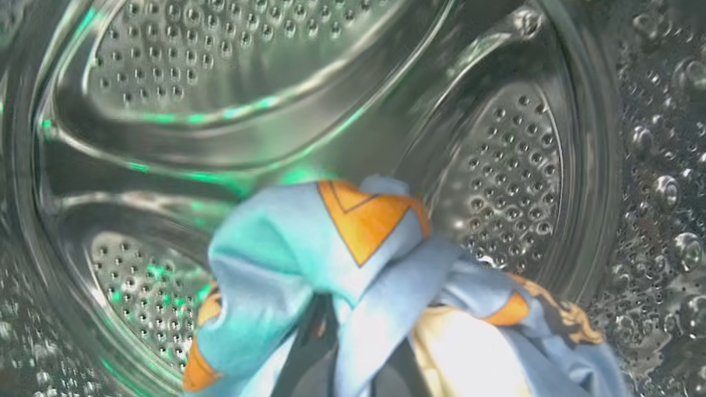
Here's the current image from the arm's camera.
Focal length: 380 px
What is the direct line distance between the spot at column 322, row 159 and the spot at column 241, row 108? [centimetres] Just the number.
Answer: 8.0
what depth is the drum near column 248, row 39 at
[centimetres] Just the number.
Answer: 32.7
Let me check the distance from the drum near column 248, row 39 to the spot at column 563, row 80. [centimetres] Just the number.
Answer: 25.6
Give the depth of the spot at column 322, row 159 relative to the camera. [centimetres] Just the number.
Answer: 31.7
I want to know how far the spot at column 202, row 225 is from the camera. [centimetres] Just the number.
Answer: 33.7
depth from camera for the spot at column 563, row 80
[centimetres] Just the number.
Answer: 31.7
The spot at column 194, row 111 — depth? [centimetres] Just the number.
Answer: 32.7
